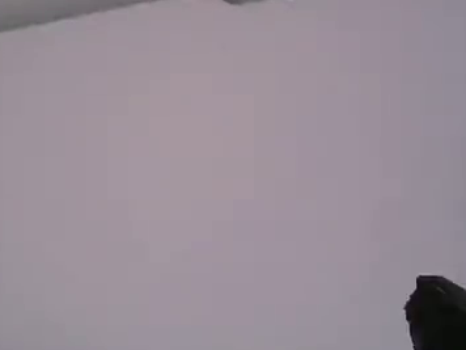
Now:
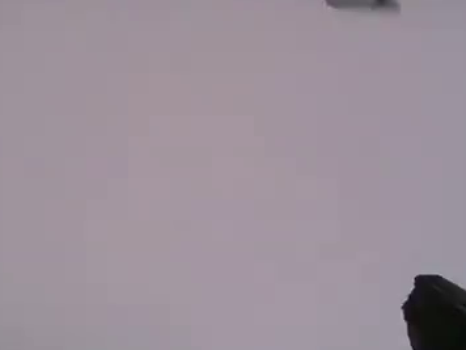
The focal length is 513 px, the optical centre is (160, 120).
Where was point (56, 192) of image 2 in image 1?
out of view
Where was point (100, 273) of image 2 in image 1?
[47, 322]
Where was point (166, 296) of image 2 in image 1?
[117, 328]
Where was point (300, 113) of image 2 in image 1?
[218, 114]
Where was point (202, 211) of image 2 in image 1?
[138, 234]
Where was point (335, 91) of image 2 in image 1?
[248, 84]
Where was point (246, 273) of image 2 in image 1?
[191, 284]
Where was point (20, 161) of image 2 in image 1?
out of view
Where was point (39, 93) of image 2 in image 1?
out of view
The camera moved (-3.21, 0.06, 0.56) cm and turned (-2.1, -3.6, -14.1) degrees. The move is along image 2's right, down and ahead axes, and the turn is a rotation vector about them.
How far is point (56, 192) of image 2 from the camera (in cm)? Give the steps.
In image 1: out of view, so can't triangulate
Depth by eye ≈ 29.3 cm
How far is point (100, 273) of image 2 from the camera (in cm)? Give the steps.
In image 1: (47, 322)
Lens distortion: small
With the camera's turn undone = (47, 322) rotated by (2.1, 3.6, 14.1) degrees = (39, 269)
Parallax in x = 39 - 100 = -61 px
Pixels from centre = 39 - 160 = -121 px
Depth = (focal length × move right - pixels from centre × move ahead) / parallax = (513 × (-3.21) - (-121) × 0.56) / (-61) = (-1646.73 - (-67.76)) / (-61) = -1578.97 / (-61) = 25.9 cm
